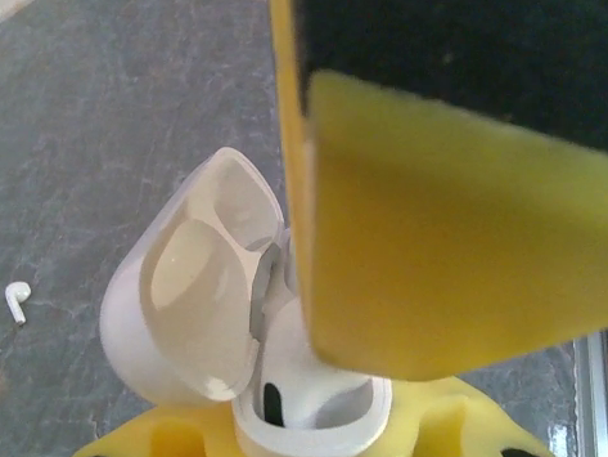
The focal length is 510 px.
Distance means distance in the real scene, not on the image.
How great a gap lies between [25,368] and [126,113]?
277 mm

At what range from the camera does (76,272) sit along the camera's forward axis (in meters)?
0.39

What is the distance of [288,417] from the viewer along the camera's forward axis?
0.219 ft

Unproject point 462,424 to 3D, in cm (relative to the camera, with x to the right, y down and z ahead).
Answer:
(2.1, 2.6, 6.8)

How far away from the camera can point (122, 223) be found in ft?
1.37

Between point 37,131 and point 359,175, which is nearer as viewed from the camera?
point 359,175

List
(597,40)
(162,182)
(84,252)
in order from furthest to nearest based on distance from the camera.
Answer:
(162,182) → (84,252) → (597,40)

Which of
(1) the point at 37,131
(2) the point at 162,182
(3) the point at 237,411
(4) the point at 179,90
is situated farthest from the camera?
(4) the point at 179,90

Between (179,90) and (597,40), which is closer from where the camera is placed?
(597,40)

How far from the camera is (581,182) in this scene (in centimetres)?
3.2

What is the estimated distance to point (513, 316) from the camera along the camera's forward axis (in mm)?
45

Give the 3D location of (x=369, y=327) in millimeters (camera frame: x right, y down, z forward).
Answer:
(7, 10, 52)

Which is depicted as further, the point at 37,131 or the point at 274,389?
the point at 37,131

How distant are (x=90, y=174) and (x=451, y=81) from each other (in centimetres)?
47.6

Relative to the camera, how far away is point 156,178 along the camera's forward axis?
45.3 cm

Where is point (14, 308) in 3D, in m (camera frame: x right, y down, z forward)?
(-0.205, 0.056, 0.357)

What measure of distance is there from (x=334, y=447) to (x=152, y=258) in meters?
0.03

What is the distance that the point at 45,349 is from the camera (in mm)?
346

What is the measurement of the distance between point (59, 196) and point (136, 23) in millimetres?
310

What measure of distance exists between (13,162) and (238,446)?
49.2 cm

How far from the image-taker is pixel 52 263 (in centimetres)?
39.3

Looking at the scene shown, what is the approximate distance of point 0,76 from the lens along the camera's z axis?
565 millimetres

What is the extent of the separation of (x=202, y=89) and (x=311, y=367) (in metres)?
0.51
